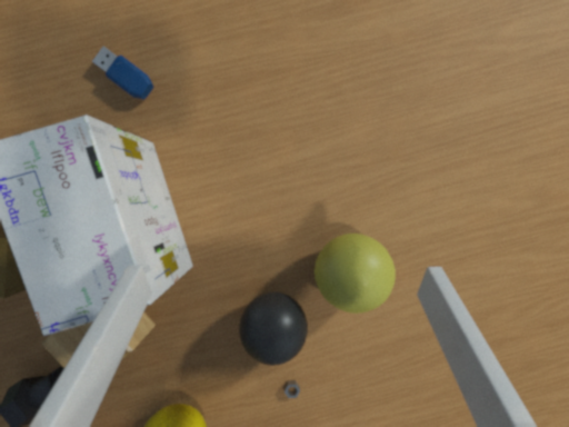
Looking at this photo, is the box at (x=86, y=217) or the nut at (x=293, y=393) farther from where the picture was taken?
nut
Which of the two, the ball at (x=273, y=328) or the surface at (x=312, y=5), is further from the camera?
surface at (x=312, y=5)
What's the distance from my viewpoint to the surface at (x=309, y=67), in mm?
198
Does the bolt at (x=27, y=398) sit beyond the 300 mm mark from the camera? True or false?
False
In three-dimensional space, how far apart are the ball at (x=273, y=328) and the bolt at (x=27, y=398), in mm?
163
